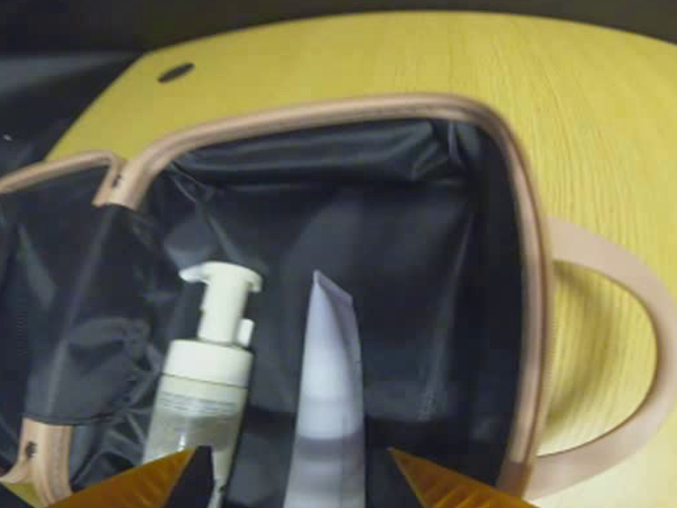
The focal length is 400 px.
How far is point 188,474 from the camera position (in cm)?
10.8

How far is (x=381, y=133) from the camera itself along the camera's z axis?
0.218 metres

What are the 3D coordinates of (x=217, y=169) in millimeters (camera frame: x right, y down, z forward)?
(-74, -63, 240)

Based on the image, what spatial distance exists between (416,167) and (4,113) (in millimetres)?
568

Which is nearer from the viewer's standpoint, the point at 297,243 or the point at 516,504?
the point at 516,504

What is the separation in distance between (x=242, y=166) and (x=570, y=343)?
22.4 cm

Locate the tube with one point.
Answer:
(327,415)

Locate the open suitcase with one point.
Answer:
(530, 257)

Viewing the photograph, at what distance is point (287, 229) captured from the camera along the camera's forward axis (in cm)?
24.4

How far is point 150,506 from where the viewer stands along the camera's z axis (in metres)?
0.079

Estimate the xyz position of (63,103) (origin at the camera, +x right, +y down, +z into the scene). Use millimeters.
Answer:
(-386, -290, 439)

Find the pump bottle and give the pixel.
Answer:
[207,402]

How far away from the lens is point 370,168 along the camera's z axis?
23.1 cm

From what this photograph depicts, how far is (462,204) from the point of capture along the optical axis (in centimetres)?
23.0

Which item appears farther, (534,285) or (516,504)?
(534,285)

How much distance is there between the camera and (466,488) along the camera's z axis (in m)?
0.101

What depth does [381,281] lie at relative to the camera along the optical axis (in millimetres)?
219

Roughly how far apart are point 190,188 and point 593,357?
27.6 cm

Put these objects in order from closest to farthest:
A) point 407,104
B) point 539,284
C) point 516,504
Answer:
point 516,504
point 539,284
point 407,104

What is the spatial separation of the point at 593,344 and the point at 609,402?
0.039 m
